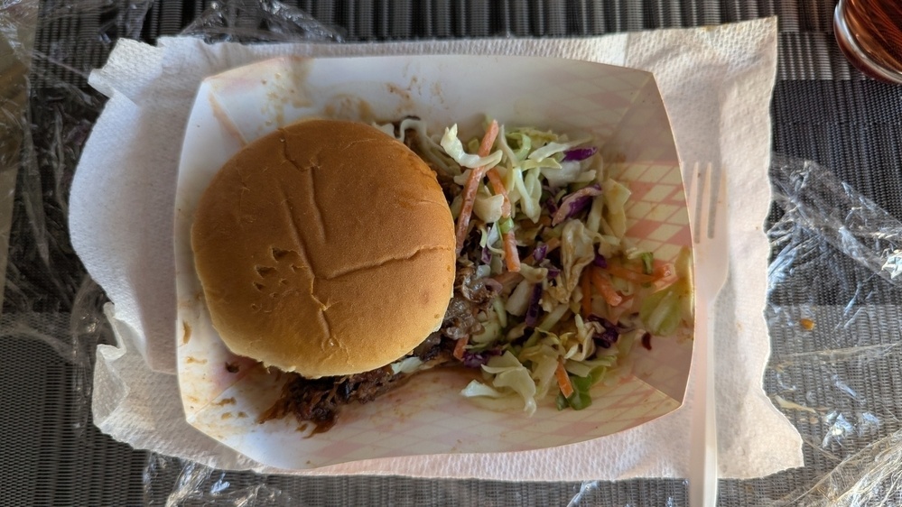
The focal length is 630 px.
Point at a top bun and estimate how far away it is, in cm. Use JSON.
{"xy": [325, 250], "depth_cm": 22.7}
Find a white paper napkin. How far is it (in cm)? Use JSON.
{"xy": [145, 272], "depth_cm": 27.3}
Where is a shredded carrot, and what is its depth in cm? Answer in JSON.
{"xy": [474, 185], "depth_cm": 27.9}
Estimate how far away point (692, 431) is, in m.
0.270
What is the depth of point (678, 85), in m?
0.300
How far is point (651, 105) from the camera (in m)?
0.268
